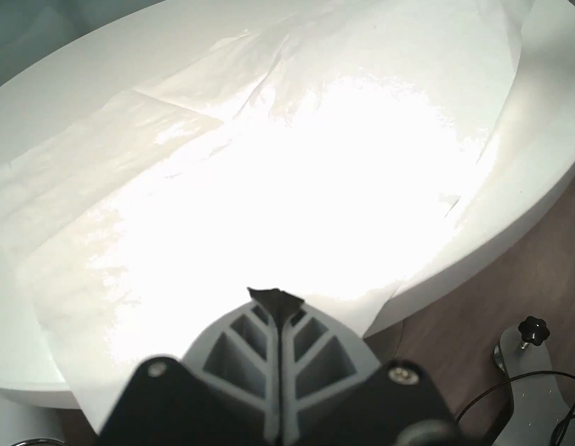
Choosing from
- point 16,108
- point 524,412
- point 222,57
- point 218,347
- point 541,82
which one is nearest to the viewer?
point 218,347

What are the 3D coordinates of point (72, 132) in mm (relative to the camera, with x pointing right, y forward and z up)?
(-197, 295, 83)

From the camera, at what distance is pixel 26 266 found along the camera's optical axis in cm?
17.9

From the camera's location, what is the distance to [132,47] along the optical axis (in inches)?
18.65

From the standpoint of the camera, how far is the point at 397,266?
135mm

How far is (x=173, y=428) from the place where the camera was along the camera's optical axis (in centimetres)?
6.1

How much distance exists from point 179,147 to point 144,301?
12.1cm

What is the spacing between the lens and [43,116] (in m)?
0.351

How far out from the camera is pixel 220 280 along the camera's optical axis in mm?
147

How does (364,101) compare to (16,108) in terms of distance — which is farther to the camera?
(16,108)

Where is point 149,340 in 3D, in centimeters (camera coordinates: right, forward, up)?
(-5.5, 13.3, -4.7)

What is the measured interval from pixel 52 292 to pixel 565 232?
121.5 centimetres

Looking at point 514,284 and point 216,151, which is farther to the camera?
point 514,284

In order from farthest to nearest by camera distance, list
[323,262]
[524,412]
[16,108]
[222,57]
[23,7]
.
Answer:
[23,7]
[524,412]
[16,108]
[222,57]
[323,262]

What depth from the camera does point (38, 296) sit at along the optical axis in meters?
0.162

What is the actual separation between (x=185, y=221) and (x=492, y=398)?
797 mm

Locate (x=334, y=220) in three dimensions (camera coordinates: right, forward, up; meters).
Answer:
(0.022, 0.157, 0.001)

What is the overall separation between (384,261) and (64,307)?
147 millimetres

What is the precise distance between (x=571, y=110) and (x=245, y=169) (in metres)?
0.194

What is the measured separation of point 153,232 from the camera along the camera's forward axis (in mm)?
177

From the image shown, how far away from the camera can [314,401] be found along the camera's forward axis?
0.239 ft

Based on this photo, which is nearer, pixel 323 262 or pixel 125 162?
pixel 323 262

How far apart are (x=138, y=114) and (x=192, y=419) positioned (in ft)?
0.922
